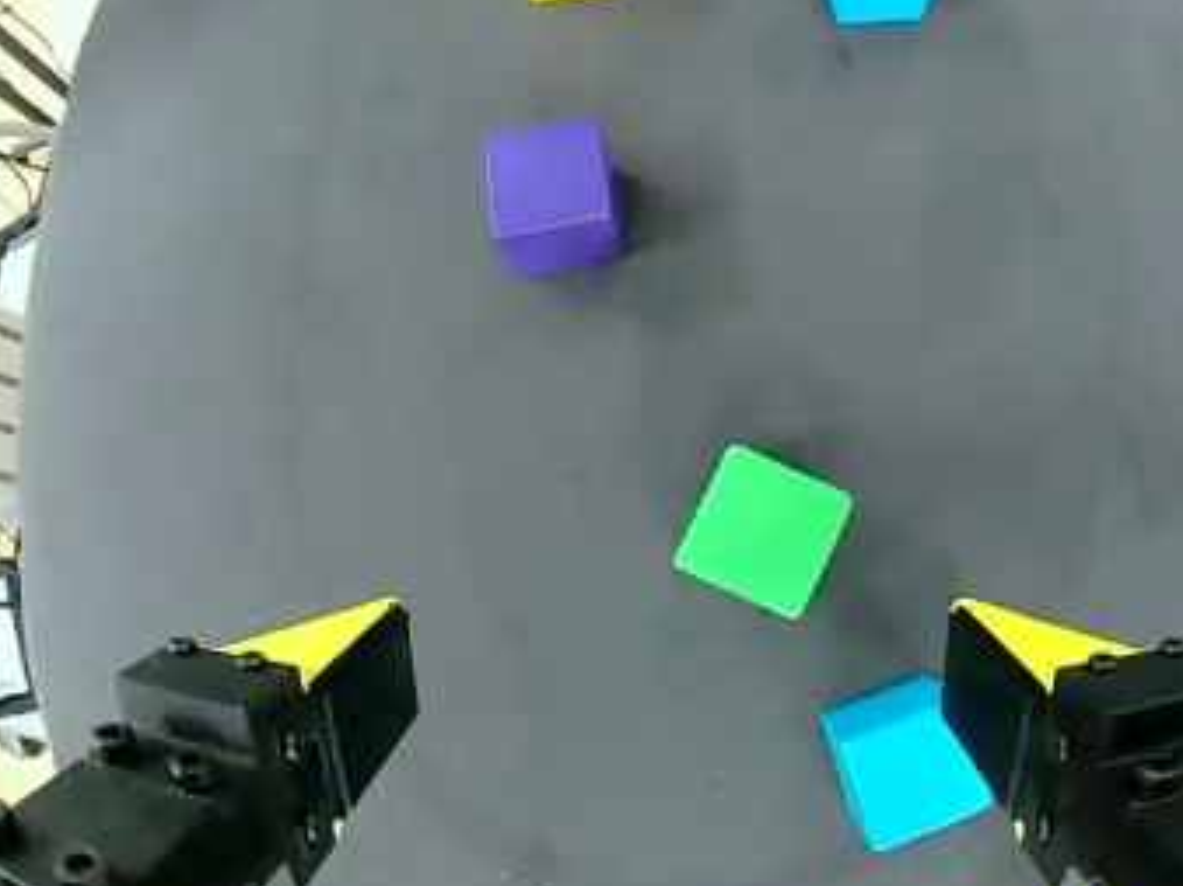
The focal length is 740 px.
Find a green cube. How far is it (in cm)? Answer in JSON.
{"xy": [764, 534], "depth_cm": 15.4}
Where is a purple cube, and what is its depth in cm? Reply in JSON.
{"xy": [554, 211], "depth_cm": 17.6}
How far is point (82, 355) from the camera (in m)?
0.203
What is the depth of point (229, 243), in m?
0.211
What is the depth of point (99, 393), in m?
0.199
